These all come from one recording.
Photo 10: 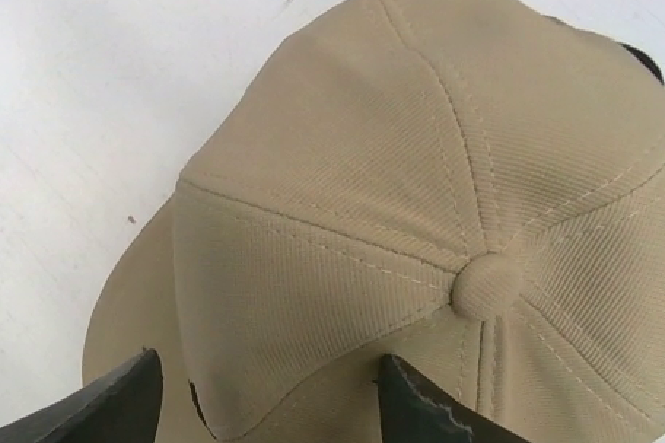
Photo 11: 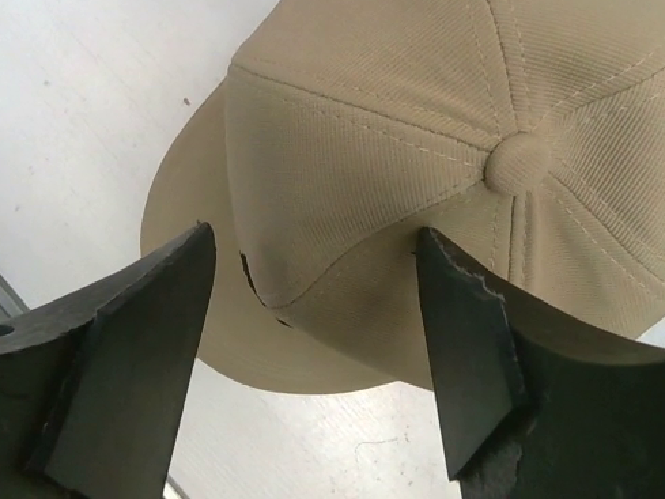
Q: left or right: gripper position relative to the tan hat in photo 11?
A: Left
